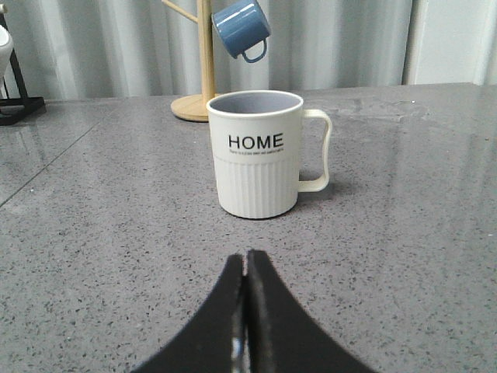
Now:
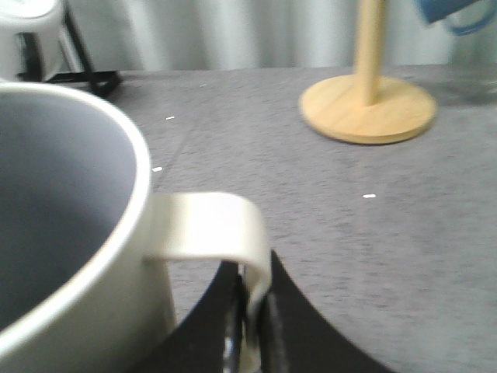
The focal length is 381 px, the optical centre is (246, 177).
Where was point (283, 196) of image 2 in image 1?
[154, 141]
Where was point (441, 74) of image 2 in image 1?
hidden
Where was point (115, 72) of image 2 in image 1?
[42, 98]
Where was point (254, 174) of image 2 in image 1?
[138, 135]
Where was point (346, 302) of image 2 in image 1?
[178, 167]
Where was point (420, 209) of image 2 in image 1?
hidden
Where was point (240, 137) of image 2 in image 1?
[131, 123]
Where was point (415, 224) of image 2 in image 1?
hidden
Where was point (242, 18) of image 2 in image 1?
[135, 62]
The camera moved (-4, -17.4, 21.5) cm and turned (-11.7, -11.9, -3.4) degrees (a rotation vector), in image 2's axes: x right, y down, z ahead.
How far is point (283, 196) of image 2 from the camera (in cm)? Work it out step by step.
Match in image 1: (154, 141)
Lens distortion: small
With the camera's turn undone = (154, 141) rotated by (11.7, 11.9, 3.4) degrees = (238, 59)
Disparity in y = 59 − 196 = -137 px
Pixels from centre = 59 − 177 = -118 px
Depth = (focal length × move down − pixels from centre × move ahead) ÷ disparity = (381 × (-17.4) − (-118) × 21.5) ÷ (-137) = (-6629.4 − (-2537)) ÷ (-137) = -4092.4 ÷ (-137) = 29.9 cm
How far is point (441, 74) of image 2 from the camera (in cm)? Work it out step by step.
Match in image 1: hidden, so can't triangulate
Depth by eye ≈ 44.8 cm
